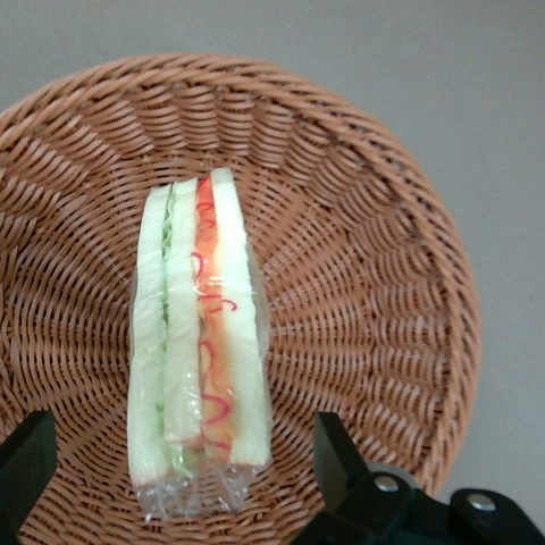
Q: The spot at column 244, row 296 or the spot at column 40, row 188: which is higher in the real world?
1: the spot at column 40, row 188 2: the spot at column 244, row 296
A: 2
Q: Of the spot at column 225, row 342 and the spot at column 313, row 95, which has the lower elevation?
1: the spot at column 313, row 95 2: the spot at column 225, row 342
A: 1
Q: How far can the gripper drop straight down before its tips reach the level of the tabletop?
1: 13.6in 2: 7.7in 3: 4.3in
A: 3
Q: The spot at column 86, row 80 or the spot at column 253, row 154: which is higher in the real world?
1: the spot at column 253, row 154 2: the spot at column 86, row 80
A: 2
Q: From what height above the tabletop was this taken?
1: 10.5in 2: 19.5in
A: 1
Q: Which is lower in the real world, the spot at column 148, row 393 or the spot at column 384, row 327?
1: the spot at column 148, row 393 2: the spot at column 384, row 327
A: 2
